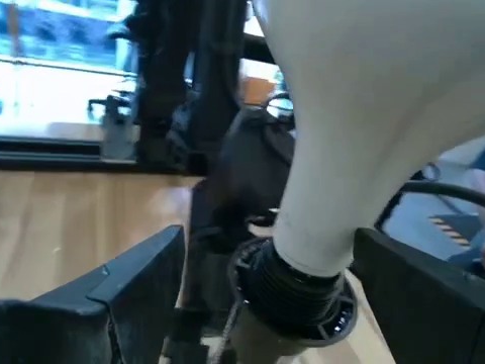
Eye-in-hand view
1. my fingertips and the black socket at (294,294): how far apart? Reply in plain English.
Right now, the black socket at (294,294) is 1 in from the gripper tips.
